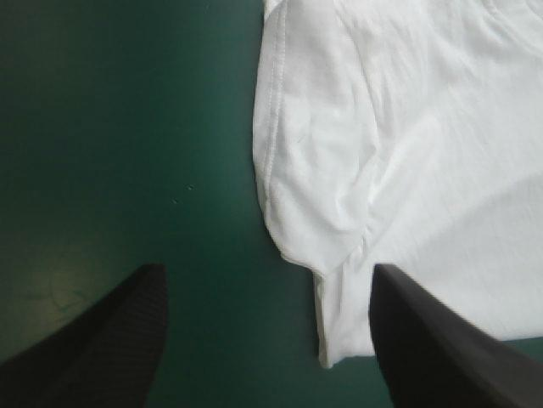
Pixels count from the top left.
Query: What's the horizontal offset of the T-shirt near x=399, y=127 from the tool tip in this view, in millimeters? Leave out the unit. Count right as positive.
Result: +92
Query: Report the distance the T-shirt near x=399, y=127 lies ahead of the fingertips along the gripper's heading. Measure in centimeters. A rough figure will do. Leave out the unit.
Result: 19
